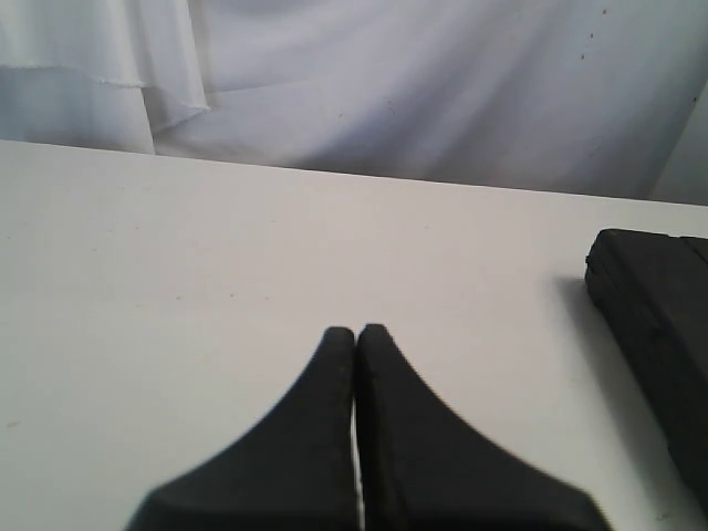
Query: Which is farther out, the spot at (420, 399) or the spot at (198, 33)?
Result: The spot at (198, 33).
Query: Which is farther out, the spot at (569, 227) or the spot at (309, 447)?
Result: The spot at (569, 227).
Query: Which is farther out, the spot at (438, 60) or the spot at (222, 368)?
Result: The spot at (438, 60).
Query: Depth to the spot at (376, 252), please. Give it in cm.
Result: 53.0 centimetres.
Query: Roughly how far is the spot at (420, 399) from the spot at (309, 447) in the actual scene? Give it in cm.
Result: 2.2 centimetres.
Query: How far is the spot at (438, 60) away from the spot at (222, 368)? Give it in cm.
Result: 56.9 centimetres.
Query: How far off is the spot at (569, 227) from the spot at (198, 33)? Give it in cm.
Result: 56.2 centimetres.
